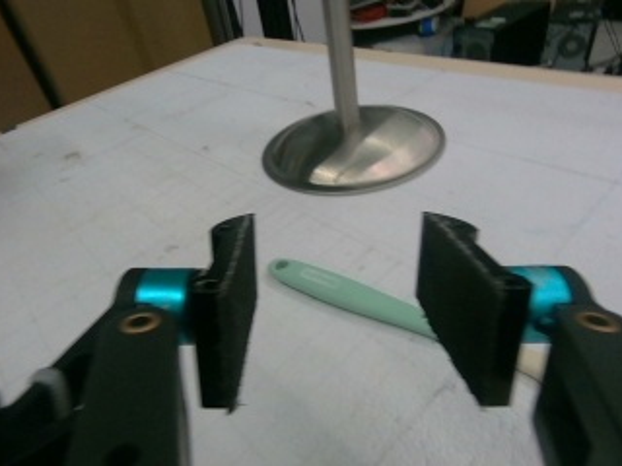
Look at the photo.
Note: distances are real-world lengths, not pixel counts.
### Calculate the distance from pixel [298, 96] to pixel [259, 265].
Roughly 0.269m

### Give me the depth of pixel [397, 284].
Roughly 0.217m

### Ranking pixel [298, 96] and pixel [133, 183] by distance from the camera, which comes out farther?
Pixel [298, 96]

### Compute the depth of the green handle at [350, 292] in camera coordinates.
Roughly 0.211m

### what is distance of pixel [214, 305] to the camera
Roughly 0.071m

### I'd like the distance from the camera to pixel [438, 412].
Roughly 0.162m

